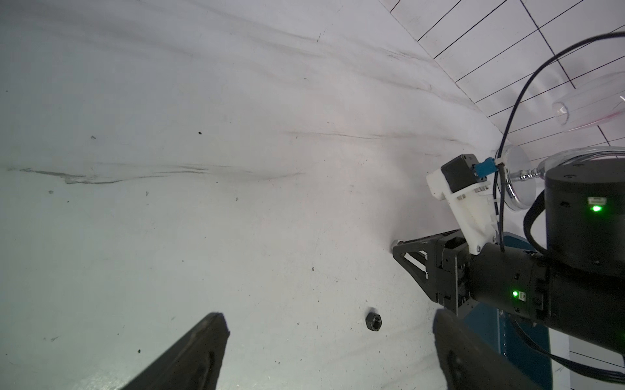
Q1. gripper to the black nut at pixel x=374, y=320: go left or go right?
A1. right

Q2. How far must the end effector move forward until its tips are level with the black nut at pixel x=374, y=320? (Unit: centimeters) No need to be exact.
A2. 12

